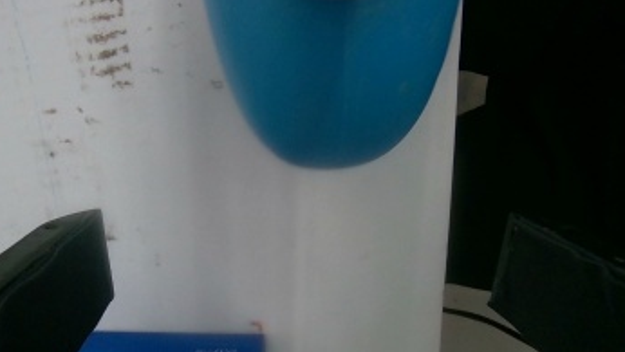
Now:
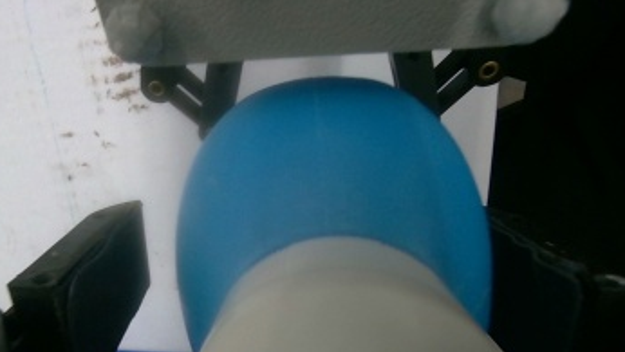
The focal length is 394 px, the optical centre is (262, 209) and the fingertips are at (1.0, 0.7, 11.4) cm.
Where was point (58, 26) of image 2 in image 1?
[43, 3]
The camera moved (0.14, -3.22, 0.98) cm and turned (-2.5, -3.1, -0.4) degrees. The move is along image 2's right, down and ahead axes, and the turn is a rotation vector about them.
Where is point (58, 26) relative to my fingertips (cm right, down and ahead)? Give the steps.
Same point in image 1: (43, 3)
Lens distortion: small
With the camera's turn undone = (43, 3) rotated by (2.5, 3.1, 0.4) degrees = (67, -15)
Parallax in y = -15 - 26 = -41 px
Pixels from centre = -15 - 209 = -224 px
Depth = (focal length · move down - pixels from centre · move ahead) / parallax = (394 · (-3.22) - (-224) · 0.98) / (-41) = (-1268.68 - (-219.52)) / (-41) = -1049.16 / (-41) = 25.6 cm
Right of the camera ≈ -13.4 cm
Down from the camera ≈ -12.1 cm
From the fingertips = (right, down, depth) - fingertips = (-13.4, -12.1, 25.6) - (1.0, 0.7, 11.4) = (-14.4, -12.8, 14.2) cm
Would the fingertips close on that exact spot? no
